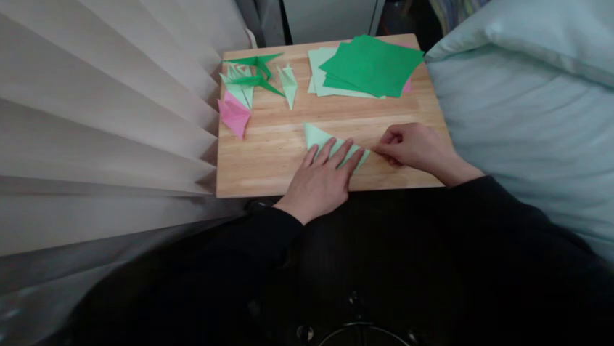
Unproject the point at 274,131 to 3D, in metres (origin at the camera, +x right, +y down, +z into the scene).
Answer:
(-0.058, -0.099, 0.407)

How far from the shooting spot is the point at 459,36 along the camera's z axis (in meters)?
0.345

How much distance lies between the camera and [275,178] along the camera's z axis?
391 millimetres

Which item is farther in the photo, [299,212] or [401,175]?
[401,175]

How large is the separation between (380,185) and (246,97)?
0.326 metres

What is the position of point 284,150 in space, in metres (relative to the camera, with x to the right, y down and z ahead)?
(-0.040, -0.051, 0.398)

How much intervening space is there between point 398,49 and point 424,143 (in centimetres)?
30.6

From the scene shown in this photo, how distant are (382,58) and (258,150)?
1.116ft

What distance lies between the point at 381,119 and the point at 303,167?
18.2cm

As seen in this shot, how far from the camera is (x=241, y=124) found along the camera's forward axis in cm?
40.1

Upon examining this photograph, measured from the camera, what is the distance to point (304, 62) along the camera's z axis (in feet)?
1.428

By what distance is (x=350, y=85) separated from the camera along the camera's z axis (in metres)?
0.414

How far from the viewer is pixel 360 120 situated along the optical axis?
40.0 cm

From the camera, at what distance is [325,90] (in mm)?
415

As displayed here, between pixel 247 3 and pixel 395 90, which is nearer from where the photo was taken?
pixel 395 90

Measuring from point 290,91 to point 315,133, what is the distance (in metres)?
0.124

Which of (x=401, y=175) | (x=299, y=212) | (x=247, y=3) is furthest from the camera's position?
(x=247, y=3)

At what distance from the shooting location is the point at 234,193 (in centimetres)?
39.5

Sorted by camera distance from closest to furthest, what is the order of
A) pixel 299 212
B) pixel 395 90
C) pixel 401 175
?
pixel 299 212, pixel 401 175, pixel 395 90

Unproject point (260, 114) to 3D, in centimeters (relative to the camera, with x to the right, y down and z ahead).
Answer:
(-8.7, -14.6, 41.7)

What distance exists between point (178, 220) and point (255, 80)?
346 millimetres

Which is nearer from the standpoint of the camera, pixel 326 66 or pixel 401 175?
pixel 401 175

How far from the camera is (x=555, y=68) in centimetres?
29.0
